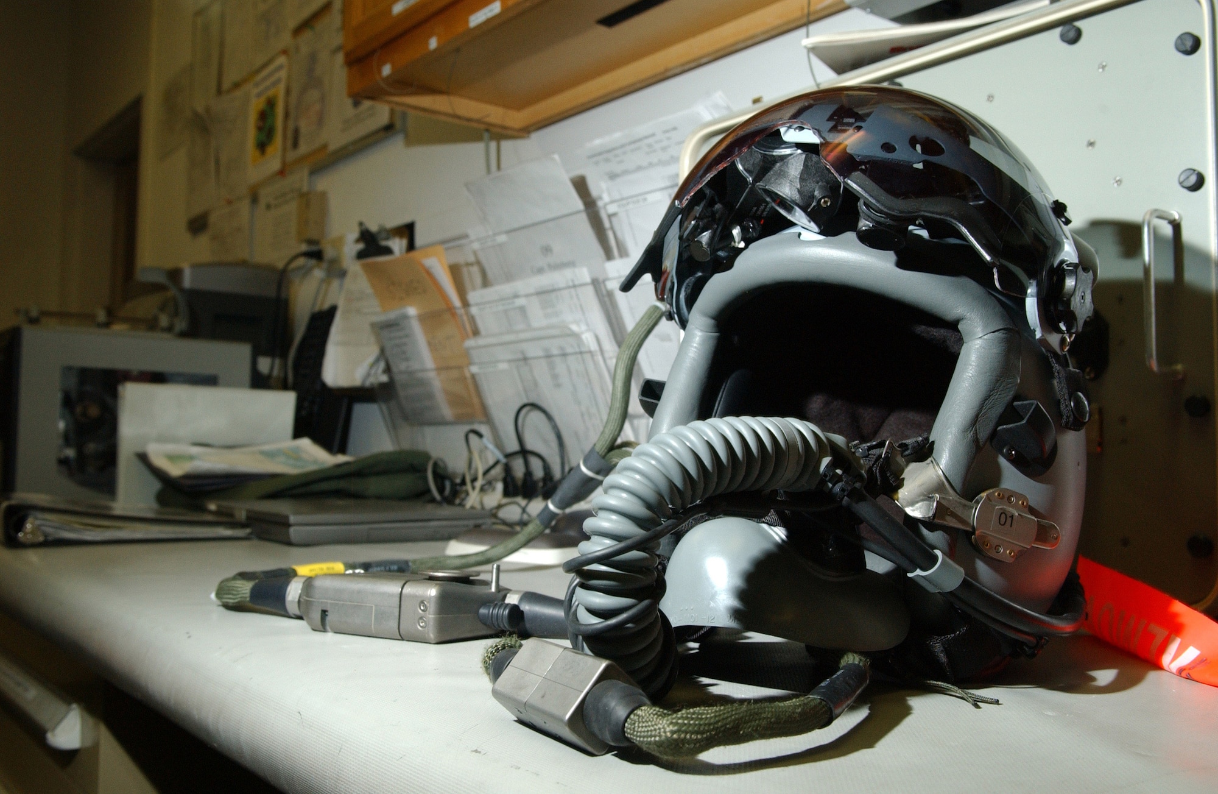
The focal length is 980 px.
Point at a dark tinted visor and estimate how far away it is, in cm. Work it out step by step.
Pixel: (913, 167)
Edges: (742, 123), (1063, 229)
Apparent size = sqrt((1063 - 742)^2 + (229 - 123)^2) = 338 px
Real size ≈ 20.5 cm
Depth = focal length * real size / apparent size = 980 * 20.5 / 338 = 59.4 cm
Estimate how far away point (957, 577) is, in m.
0.56
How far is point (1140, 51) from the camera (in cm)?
79.2
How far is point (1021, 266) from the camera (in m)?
0.58
